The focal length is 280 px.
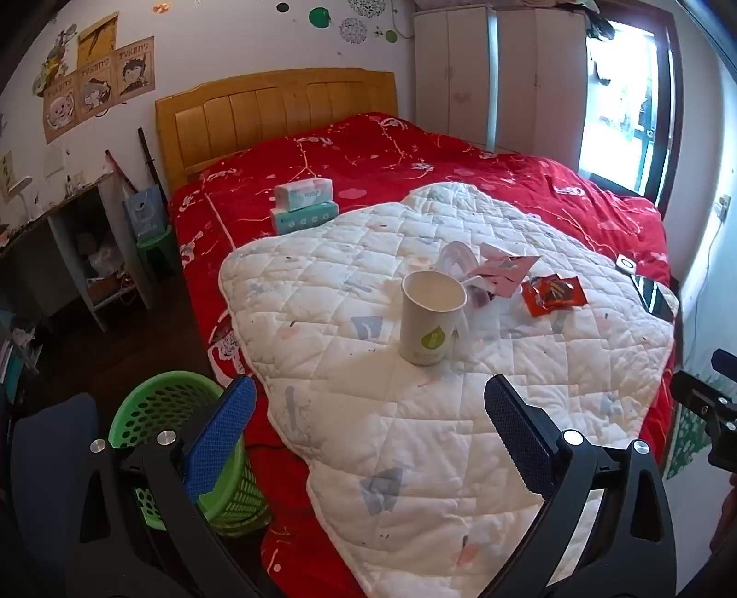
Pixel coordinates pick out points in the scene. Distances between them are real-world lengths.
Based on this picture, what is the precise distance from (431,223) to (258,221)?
0.436 meters

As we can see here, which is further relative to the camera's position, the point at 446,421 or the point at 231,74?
the point at 231,74

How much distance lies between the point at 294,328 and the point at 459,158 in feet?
4.438

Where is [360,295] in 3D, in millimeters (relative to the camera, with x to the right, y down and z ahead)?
(-14, -3, 406)

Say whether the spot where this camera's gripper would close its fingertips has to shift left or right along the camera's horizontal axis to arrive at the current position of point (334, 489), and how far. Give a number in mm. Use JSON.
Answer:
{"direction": "left", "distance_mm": 32}

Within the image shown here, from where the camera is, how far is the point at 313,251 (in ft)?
1.677

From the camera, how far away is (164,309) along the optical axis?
120.5 cm

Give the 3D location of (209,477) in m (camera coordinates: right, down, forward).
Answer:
(-0.051, 0.057, 0.065)

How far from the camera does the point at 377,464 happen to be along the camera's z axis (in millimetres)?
218

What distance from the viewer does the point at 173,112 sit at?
3.494 ft

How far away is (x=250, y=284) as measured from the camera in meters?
0.456

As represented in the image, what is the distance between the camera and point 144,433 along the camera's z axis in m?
0.346

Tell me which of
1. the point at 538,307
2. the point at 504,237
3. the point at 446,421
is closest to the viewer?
the point at 446,421

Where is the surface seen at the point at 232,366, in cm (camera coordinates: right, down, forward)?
(-21.9, 11.0, 40.4)

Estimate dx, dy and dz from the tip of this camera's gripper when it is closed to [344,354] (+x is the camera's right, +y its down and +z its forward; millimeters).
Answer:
(-29, 29, 179)

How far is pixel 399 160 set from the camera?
1278 millimetres

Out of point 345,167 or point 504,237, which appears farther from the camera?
point 345,167

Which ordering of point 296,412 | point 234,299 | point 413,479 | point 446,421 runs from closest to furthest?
1. point 413,479
2. point 446,421
3. point 296,412
4. point 234,299

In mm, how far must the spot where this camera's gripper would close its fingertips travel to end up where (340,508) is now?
167

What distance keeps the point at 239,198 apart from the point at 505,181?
1.018 metres

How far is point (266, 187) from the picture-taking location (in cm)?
92.5

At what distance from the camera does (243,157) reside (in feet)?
4.234

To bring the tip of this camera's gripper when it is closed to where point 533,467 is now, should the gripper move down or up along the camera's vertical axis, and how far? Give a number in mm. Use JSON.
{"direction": "down", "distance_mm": 17}

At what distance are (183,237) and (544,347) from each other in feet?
3.592

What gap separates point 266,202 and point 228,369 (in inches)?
21.54

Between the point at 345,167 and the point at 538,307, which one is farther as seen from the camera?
the point at 345,167

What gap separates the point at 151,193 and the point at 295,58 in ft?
4.235
